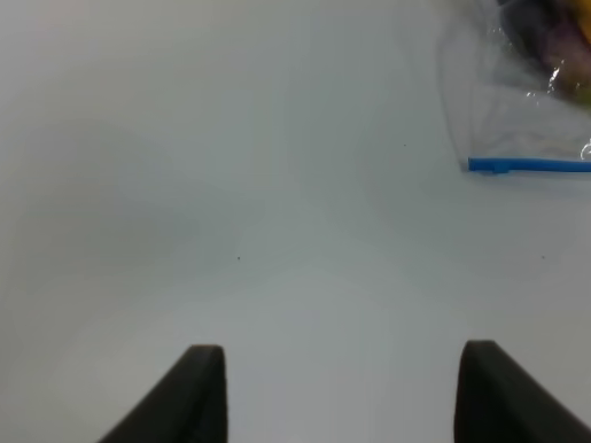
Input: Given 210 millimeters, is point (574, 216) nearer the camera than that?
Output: No.
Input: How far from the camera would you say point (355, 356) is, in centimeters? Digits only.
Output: 36.8
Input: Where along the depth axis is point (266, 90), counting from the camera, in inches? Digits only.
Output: 19.1
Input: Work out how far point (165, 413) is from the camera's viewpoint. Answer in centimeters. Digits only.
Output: 9.6
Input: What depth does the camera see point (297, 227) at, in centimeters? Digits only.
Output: 41.7
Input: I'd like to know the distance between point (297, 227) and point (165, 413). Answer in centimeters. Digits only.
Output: 32.2
